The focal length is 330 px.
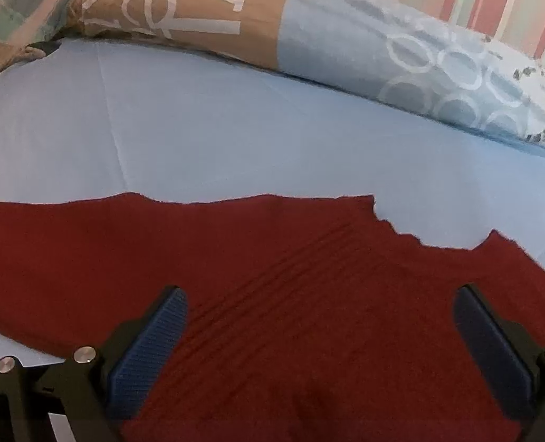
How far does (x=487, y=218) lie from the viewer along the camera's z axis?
1.043ft

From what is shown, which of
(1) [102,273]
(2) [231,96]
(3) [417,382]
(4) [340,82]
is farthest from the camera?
(4) [340,82]

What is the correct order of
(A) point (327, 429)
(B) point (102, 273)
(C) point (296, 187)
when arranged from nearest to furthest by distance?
(A) point (327, 429) → (B) point (102, 273) → (C) point (296, 187)

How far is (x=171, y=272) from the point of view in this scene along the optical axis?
0.215 meters

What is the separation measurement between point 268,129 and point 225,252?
0.683 feet

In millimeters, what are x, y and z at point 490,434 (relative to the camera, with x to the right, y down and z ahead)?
(130, 141, 139)

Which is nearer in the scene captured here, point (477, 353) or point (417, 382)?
point (477, 353)

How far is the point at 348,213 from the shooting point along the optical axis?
0.278m

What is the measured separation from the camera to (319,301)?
0.699 ft

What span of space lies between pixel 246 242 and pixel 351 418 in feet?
0.475

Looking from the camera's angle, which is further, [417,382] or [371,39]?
[371,39]

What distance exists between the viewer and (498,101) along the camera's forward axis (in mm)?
456

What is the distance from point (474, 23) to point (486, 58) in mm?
894

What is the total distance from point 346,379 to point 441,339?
0.077m

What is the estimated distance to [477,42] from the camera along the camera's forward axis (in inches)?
22.86

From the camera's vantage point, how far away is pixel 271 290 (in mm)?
215

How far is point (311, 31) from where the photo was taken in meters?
0.484

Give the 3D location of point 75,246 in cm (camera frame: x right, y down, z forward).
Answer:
(-15.0, 2.2, 21.5)

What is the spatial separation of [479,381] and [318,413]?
115 mm

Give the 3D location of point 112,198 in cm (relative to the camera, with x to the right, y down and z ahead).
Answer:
(-13.6, -1.6, 25.3)

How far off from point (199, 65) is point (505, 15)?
4.616ft

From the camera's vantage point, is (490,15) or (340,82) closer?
(340,82)

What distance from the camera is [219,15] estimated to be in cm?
49.8
